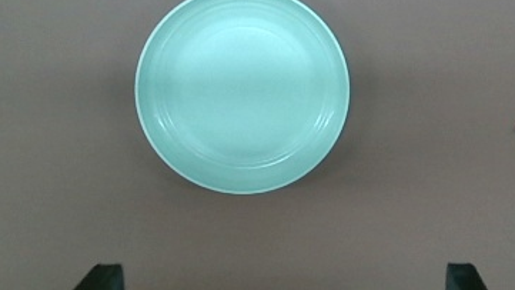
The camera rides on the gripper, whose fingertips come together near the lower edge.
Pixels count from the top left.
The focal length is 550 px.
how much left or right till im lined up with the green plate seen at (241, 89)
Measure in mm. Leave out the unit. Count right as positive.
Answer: -67
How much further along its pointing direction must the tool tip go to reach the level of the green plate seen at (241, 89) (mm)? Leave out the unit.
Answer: 371
